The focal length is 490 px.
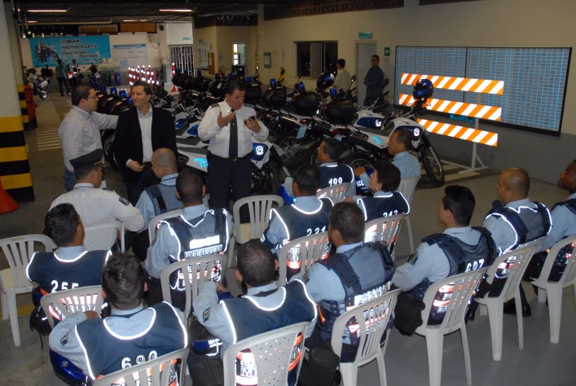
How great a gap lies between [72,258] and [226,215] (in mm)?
844

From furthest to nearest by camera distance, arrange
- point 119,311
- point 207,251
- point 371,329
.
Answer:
point 207,251, point 371,329, point 119,311

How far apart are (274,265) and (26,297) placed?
8.90 ft

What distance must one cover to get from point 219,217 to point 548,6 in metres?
5.75

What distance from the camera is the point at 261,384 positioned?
1995 millimetres

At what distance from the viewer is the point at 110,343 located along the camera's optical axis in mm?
1755

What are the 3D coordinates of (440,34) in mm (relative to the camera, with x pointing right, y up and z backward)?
(2498, 2598, -8111)

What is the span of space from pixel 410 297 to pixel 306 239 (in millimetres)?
672

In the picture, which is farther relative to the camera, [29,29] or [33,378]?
[29,29]

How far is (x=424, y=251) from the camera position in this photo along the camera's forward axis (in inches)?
101

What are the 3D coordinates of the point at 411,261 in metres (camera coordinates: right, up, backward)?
(0.66, -0.36, -2.61)

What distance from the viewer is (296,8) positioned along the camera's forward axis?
12806 mm

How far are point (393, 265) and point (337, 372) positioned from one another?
2.07ft

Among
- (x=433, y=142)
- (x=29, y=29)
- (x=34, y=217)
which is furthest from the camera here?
(x=29, y=29)

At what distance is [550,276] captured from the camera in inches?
122

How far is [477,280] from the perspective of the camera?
2.52 metres

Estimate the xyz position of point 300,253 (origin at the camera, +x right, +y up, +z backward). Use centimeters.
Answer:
(7, -36, -292)

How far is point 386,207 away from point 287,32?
36.4ft

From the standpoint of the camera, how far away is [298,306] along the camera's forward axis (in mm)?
2010

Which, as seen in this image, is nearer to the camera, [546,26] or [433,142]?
[546,26]

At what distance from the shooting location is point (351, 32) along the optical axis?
34.8 feet

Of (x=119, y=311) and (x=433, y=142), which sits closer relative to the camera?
(x=119, y=311)

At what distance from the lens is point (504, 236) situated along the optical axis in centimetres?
290
